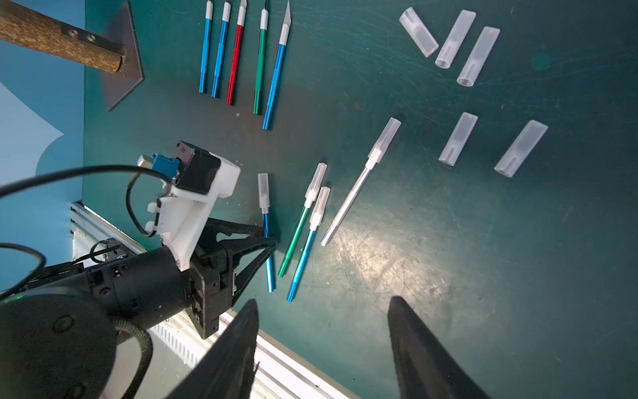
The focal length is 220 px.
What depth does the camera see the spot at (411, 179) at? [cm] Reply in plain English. The distance between the lens and the spot at (411, 179) is 20.9 cm.
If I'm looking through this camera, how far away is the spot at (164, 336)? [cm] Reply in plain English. In this image, the depth of the spot at (164, 336) is roughly 40.6 cm.
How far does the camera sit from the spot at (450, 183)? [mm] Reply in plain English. Seen from the camera, the spot at (450, 183) lies at a depth of 195 mm.
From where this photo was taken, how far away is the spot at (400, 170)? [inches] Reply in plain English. Measured from the camera, the spot at (400, 170) is 8.4 in away.
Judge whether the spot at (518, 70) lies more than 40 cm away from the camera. No
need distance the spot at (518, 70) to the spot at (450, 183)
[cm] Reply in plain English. The spot at (518, 70) and the spot at (450, 183) sit about 9.1 cm from each other.
